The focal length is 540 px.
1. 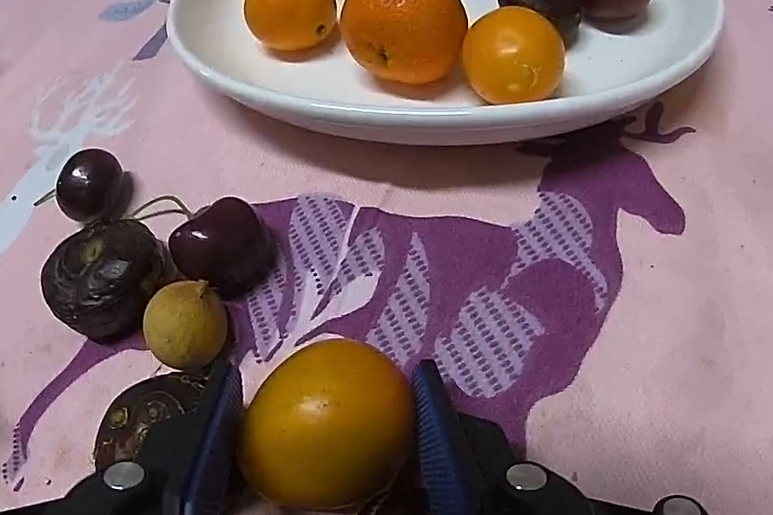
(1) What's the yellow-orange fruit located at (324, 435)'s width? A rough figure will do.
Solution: 4 centimeters
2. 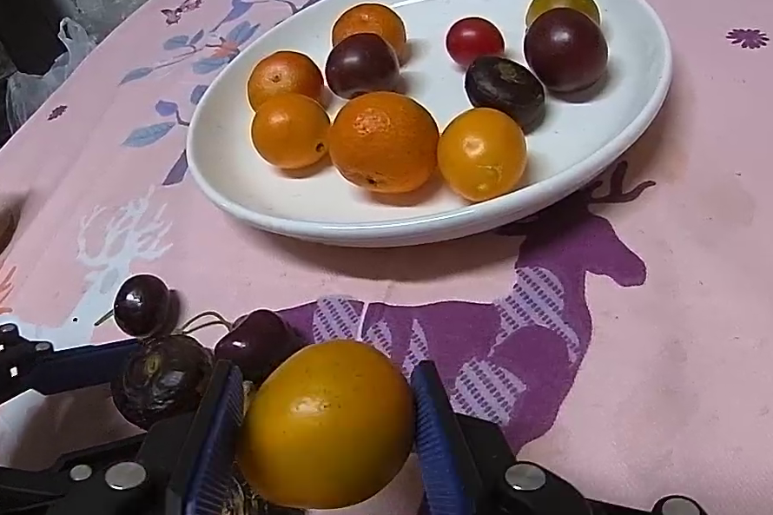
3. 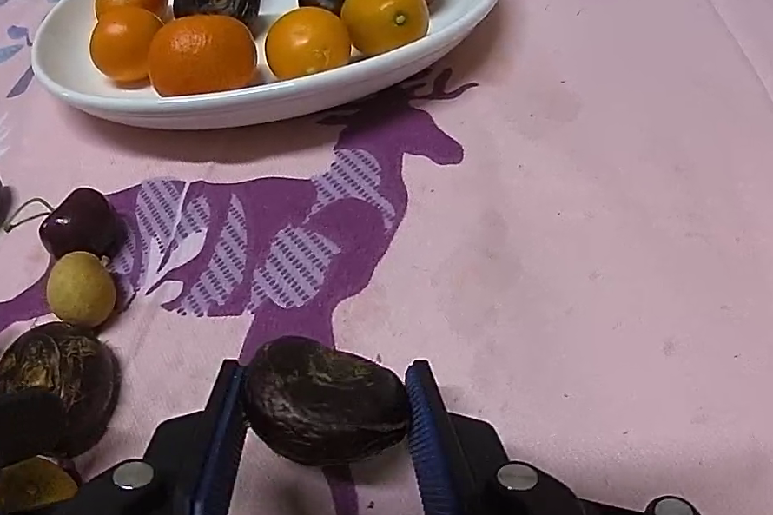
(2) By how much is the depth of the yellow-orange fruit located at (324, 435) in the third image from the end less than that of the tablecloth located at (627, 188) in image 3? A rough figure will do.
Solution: 7 centimeters
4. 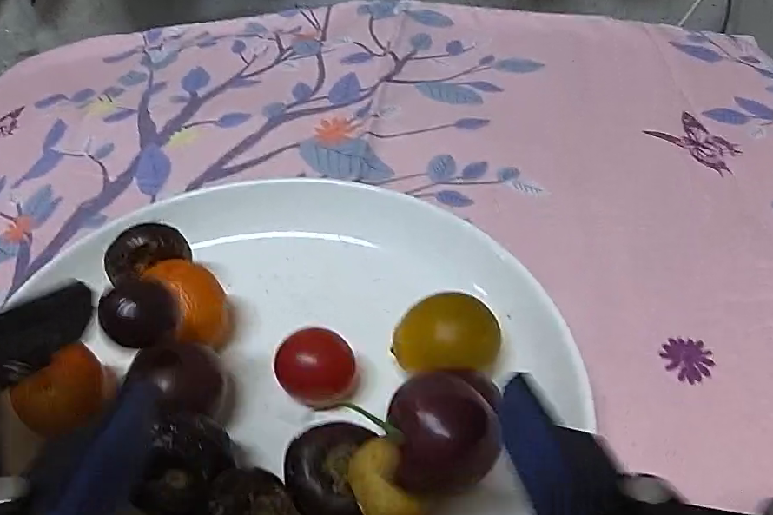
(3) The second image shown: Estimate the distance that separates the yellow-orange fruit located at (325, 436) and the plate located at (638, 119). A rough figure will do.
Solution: 16 centimeters
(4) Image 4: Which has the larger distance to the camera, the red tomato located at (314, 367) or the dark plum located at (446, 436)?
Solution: the red tomato
